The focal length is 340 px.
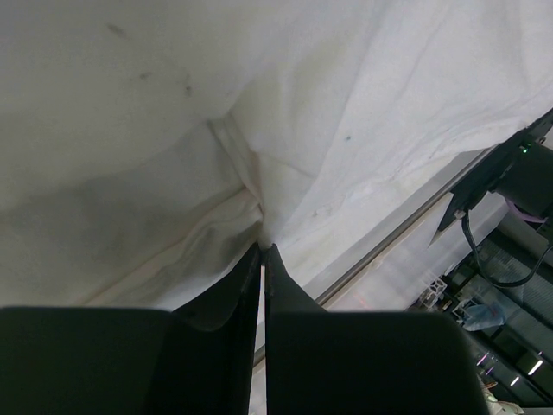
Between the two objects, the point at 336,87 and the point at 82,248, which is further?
the point at 336,87

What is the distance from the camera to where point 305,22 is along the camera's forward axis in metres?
0.094

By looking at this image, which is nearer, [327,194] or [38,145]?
[38,145]

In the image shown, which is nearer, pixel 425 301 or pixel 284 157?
pixel 284 157

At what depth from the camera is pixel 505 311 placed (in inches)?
136.93

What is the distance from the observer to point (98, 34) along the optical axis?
6.4 centimetres

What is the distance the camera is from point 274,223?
141 millimetres

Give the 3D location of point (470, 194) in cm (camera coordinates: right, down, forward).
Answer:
(19.9, -1.6, 34.5)

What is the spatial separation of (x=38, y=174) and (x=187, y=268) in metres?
0.065

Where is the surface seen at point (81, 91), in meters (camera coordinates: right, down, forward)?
(-0.040, -0.024, 0.068)

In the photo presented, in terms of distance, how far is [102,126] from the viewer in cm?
7.6

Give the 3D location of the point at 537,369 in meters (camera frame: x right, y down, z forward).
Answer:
(2.516, 1.533, 3.245)

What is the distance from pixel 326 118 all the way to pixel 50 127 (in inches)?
3.47

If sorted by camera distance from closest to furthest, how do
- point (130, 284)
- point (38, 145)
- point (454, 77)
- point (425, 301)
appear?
point (38, 145)
point (130, 284)
point (454, 77)
point (425, 301)

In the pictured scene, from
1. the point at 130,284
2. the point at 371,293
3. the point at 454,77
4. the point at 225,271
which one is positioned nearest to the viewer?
the point at 130,284

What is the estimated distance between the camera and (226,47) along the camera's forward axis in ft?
0.272

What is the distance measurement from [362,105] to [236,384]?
0.375ft

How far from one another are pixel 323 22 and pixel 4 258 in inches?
4.09

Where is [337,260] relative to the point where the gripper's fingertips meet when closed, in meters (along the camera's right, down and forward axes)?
(0.050, 0.019, 0.094)

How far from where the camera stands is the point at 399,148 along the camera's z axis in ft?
0.608

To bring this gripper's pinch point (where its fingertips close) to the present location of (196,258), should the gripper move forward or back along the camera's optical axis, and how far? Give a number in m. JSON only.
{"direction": "back", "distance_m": 0.022}

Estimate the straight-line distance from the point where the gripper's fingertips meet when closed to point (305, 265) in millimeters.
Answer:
61

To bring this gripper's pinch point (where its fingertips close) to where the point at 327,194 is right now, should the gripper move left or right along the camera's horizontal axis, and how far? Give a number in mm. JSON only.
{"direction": "right", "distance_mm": 31}

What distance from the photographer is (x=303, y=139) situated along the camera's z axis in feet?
0.408

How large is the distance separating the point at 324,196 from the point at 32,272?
115 millimetres

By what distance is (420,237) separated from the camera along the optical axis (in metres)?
0.339
